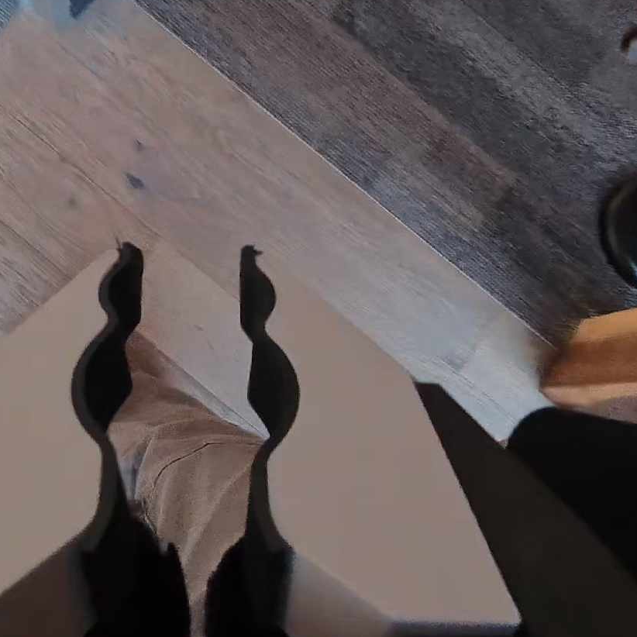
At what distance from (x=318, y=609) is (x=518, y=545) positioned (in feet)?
0.080

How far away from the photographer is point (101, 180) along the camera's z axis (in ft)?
3.652

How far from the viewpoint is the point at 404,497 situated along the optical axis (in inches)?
3.17

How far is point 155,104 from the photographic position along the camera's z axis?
117.0 centimetres

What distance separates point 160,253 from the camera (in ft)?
3.702

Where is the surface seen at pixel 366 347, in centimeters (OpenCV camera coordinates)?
(0.7, 0.5, 10.7)

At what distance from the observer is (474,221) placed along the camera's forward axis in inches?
53.42

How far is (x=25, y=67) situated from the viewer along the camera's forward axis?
1.097 metres

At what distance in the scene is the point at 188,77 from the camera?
1202mm

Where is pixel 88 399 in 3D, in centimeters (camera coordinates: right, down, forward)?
(-3.5, 1.2, 8.9)

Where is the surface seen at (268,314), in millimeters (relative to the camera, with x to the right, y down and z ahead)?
(-10, -1, 112)

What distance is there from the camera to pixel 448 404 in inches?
3.84

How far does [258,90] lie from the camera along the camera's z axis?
124.8 centimetres
